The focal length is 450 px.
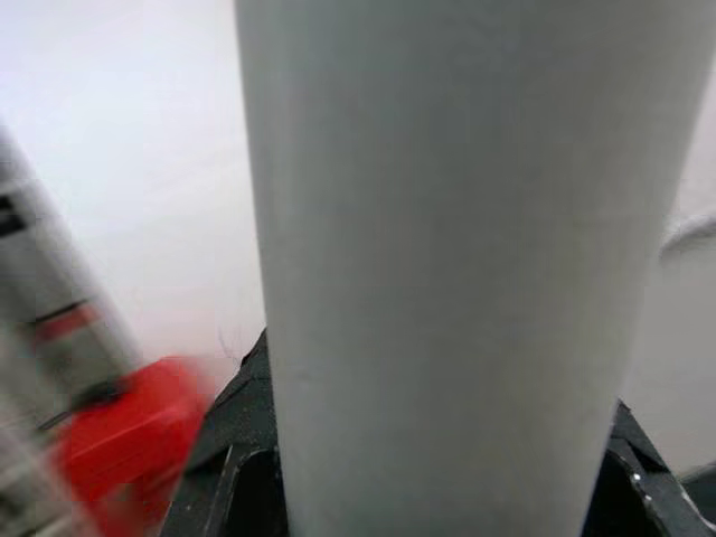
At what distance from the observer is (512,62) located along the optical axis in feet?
0.131

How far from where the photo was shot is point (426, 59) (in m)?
0.041

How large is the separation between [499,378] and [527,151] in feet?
0.082

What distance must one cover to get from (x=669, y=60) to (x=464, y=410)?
41 millimetres

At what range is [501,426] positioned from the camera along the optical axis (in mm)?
54

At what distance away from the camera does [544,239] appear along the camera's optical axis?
0.045 m

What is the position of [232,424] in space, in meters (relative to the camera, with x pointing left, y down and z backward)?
(0.018, 0.023, -0.065)

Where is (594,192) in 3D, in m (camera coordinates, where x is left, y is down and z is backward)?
(-0.023, -0.007, -0.044)

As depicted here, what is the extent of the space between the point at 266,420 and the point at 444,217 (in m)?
0.040

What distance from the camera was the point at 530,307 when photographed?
4.8cm

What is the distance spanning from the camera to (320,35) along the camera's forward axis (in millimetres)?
42

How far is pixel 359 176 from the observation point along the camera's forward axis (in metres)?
0.045

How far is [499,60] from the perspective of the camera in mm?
40

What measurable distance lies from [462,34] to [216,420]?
5.9cm

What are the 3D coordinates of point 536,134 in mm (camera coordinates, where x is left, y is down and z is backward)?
(-17, -12, -42)

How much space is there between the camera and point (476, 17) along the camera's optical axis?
39mm

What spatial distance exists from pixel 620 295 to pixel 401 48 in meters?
0.035
